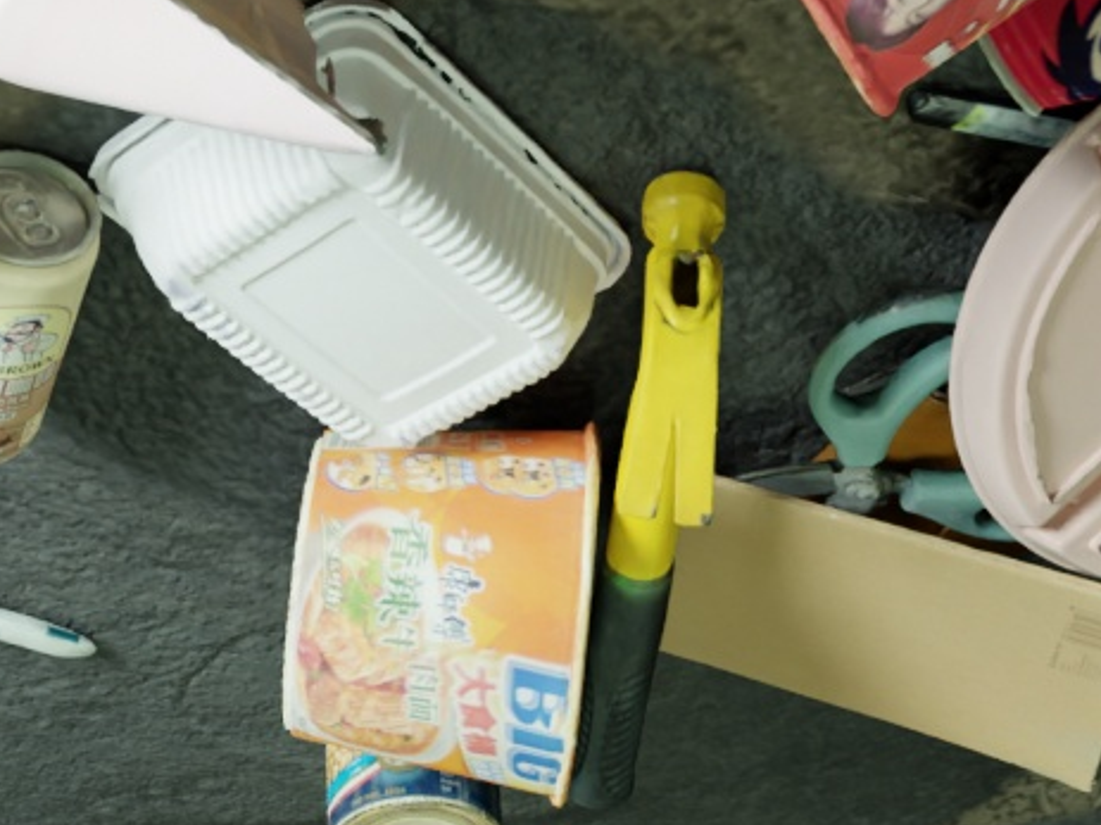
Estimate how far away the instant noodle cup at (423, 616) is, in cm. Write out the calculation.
Edge pixels: (550, 432), (553, 805)
True size ~ 14.7 cm
Apparent size = sqrt((553 - 550)**2 + (805 - 432)**2) = 373 px
Focal length ~ 2180 px
Distance from the camera = focal length * true size / apparent size = 2180 * 14.7 / 373 = 85.9 cm
